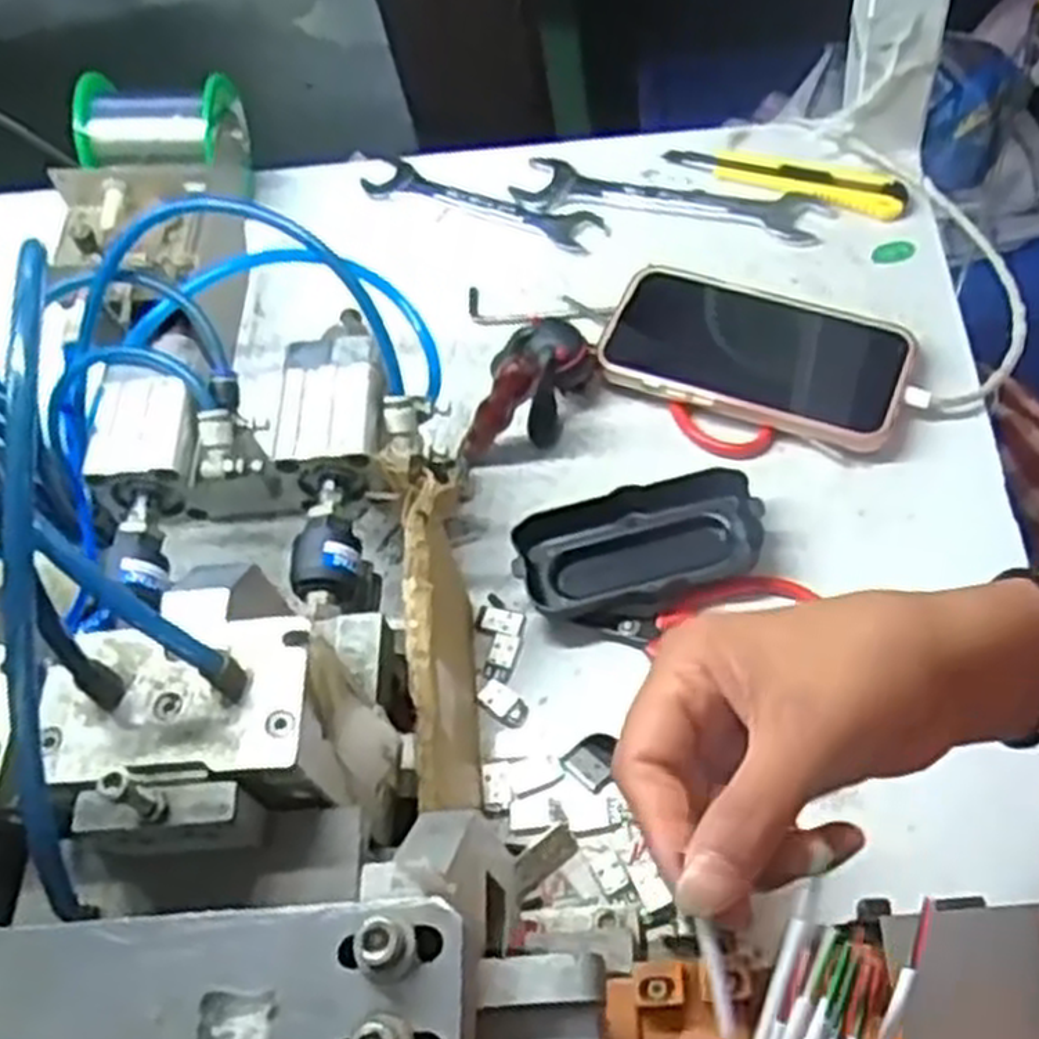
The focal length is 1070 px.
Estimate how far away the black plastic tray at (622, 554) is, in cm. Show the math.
Opposite edges: (526, 586), (763, 514)
True size across the view ≈ 11.3 cm
Apparent size = √((763 - 526)² + (586 - 514)²) = 248 px
Depth = focal length × true size / apparent size = 1070 × 11.3 / 248 = 48.8 cm
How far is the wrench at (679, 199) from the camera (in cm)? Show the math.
Opposite edges: (510, 191), (810, 232)
True size across the view ≈ 17.3 cm
Apparent size = √((810 - 510)² + (232 - 191)²) = 303 px
Depth = focal length × true size / apparent size = 1070 × 17.3 / 303 = 61.1 cm
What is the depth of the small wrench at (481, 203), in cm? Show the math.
Opposite edges: (367, 159), (606, 225)
True size across the view ≈ 14.5 cm
Apparent size = √((606 - 367)² + (225 - 159)²) = 248 px
Depth = focal length × true size / apparent size = 1070 × 14.5 / 248 = 62.6 cm
